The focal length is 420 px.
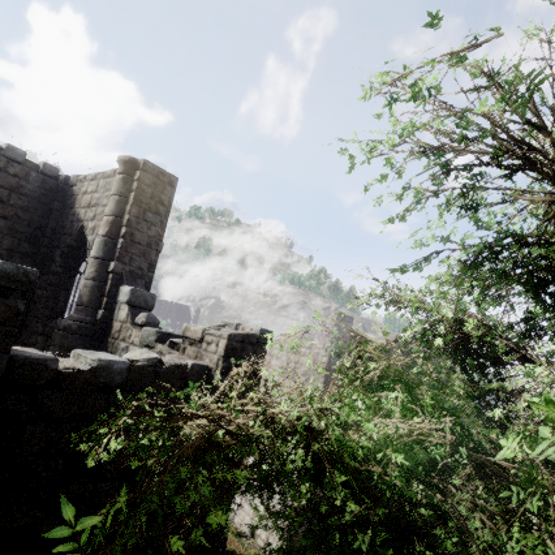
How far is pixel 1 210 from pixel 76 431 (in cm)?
1031

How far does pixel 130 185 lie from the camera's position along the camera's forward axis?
11703 millimetres

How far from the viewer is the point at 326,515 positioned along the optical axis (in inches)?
130

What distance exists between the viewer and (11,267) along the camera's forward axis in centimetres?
500

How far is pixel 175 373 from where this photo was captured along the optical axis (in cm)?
755

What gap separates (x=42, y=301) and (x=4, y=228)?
2671 millimetres

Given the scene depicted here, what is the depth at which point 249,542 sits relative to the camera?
21.2 m

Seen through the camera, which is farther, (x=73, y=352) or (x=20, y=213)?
(x=20, y=213)

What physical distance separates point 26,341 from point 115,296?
466 centimetres

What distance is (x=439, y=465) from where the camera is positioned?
12.2ft

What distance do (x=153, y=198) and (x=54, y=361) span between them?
23.1ft

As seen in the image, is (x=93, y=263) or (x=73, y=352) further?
(x=93, y=263)

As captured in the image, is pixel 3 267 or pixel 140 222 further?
pixel 140 222

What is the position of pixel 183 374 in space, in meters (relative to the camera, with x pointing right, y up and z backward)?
(-1.76, -1.80, -7.69)

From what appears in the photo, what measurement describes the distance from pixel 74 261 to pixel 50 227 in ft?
5.52

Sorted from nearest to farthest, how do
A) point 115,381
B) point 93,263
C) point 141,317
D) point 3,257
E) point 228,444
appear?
point 228,444 → point 115,381 → point 141,317 → point 93,263 → point 3,257

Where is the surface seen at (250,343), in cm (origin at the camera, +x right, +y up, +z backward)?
(-55, -136, -856)

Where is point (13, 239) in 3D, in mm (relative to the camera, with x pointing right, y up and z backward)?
(-8760, 1274, -13710)

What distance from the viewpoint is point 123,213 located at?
11591 millimetres

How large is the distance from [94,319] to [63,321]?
827 millimetres

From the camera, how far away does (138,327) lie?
414 inches

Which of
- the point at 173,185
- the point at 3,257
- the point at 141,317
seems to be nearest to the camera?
the point at 141,317

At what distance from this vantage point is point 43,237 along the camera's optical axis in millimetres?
14199
